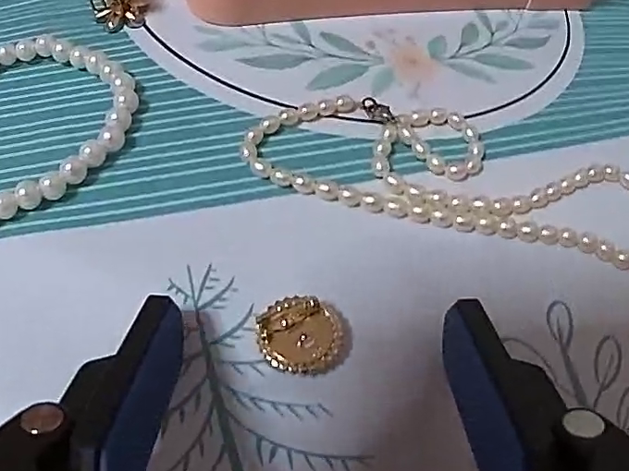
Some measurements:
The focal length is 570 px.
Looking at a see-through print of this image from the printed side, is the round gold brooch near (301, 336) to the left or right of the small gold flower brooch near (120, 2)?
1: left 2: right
2: right
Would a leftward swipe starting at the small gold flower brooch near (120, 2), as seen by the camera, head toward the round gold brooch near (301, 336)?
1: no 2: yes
1: no
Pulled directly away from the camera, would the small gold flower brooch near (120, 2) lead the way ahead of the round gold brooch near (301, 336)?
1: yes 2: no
1: yes
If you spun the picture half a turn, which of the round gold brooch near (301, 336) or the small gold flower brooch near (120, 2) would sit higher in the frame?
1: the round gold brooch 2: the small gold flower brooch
1: the round gold brooch
